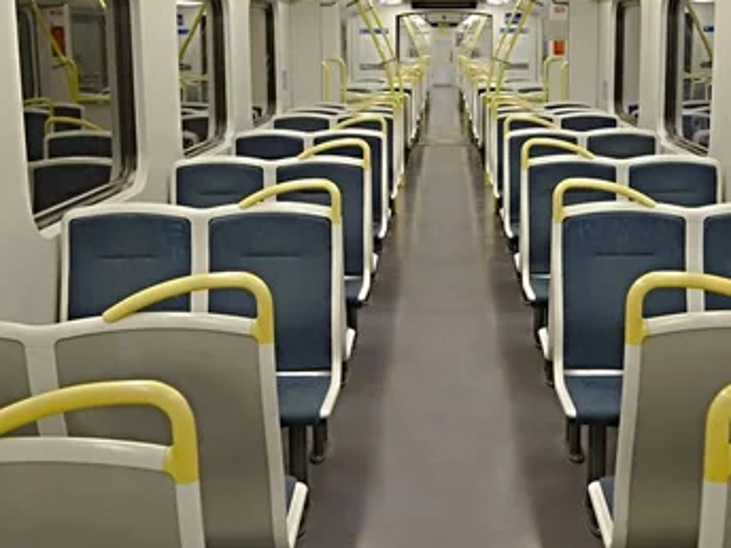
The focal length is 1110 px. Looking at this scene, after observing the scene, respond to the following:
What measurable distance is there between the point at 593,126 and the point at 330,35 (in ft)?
16.7

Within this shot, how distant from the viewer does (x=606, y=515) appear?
2627 mm

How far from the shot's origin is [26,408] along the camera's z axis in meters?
1.68

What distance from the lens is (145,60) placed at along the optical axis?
6123 mm

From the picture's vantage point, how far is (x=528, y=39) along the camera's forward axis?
2305 cm

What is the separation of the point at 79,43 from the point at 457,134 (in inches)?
476

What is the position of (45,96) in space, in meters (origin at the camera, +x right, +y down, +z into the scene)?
(-1.88, -1.05, 6.66)

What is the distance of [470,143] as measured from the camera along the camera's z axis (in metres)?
17.1

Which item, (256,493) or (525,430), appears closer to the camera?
(256,493)

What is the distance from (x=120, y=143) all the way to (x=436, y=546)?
11.3 ft

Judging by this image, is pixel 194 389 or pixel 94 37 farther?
pixel 94 37

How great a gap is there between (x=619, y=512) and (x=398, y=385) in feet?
9.01

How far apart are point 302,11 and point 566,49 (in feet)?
9.78

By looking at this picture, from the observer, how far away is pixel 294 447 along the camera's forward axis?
12.0 feet

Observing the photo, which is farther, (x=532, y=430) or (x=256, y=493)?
(x=532, y=430)

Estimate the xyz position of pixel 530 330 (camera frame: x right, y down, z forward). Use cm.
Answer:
(92, 31, 613)

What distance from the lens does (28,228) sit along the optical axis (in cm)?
423

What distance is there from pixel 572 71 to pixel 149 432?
10.1 m

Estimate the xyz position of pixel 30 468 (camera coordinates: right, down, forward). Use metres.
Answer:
(-0.47, 0.27, 1.60)

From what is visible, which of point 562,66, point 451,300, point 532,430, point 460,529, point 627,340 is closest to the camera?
point 627,340

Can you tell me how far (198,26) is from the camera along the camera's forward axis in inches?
345

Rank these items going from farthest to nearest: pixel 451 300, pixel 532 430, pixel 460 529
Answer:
pixel 451 300
pixel 532 430
pixel 460 529

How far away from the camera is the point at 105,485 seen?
1609 millimetres
